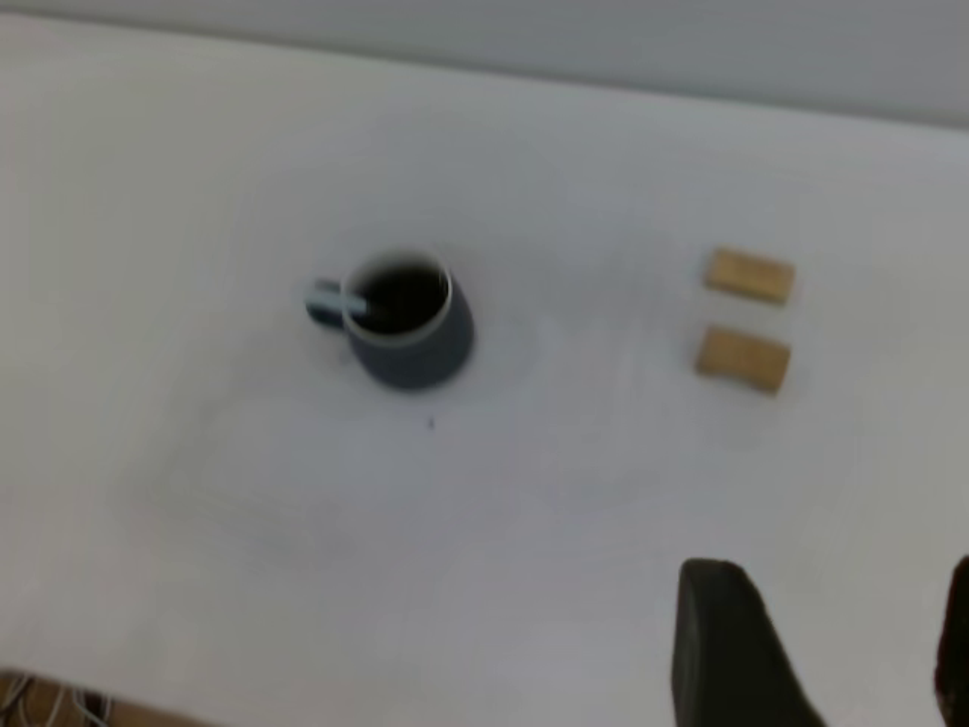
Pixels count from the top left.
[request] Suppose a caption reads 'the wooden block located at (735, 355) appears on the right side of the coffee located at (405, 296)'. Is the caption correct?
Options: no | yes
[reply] yes
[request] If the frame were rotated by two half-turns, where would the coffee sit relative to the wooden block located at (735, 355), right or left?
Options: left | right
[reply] left
